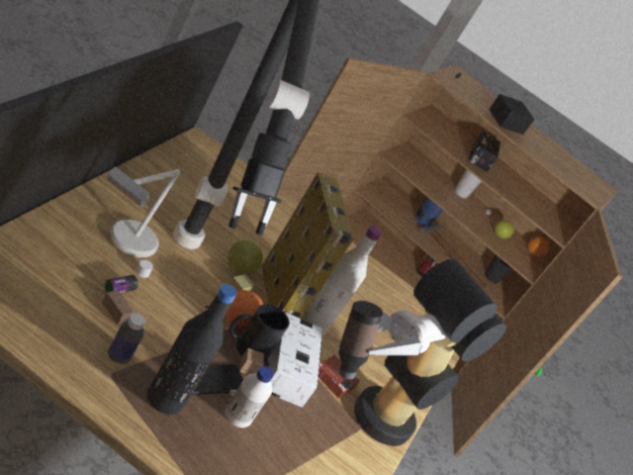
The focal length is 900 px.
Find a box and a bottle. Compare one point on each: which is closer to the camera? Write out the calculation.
Box: pixel (308, 247), depth ~ 193.8 cm
Bottle: pixel (358, 336), depth ~ 151.4 cm
Depths: 151.4 < 193.8
Answer: bottle
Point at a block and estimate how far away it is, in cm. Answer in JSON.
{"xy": [251, 361], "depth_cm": 183.9}
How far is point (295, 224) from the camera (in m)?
2.04
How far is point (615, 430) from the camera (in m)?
3.47
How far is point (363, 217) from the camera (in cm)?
342.1
